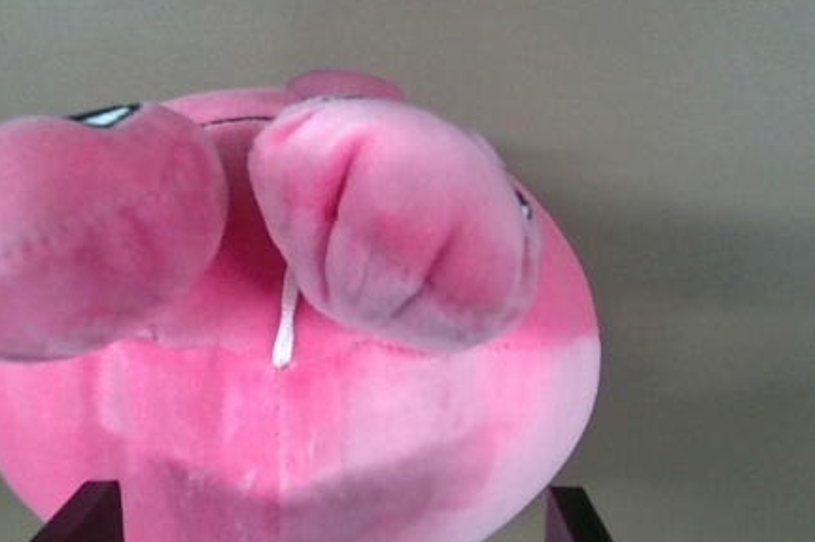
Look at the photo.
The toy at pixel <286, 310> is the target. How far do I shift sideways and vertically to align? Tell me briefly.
1.0 cm left and 4.8 cm up, then it's aligned.
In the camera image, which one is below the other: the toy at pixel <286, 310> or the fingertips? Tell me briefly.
In the camera image, the fingertips are below the toy at pixel <286, 310>.
